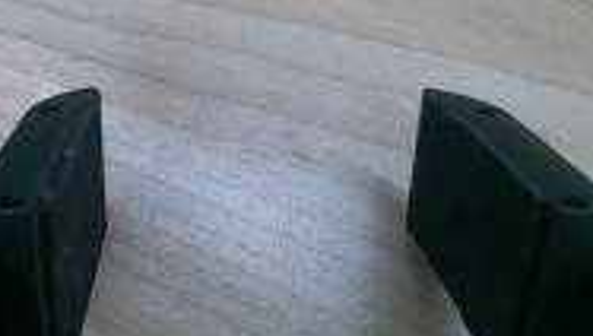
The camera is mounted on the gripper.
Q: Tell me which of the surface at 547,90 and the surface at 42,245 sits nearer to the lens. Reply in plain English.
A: It's the surface at 42,245.
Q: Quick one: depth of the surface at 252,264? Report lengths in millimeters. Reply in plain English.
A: Depth: 108 mm.
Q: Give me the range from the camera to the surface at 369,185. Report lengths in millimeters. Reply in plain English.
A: Approximately 116 mm.
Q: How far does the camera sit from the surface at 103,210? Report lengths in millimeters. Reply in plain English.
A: 106 mm.
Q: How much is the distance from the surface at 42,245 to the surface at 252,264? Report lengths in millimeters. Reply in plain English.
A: They're about 45 mm apart.
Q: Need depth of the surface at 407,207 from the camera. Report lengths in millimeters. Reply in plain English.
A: It's roughly 115 mm from the lens.
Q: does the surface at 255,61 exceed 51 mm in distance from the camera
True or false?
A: True.
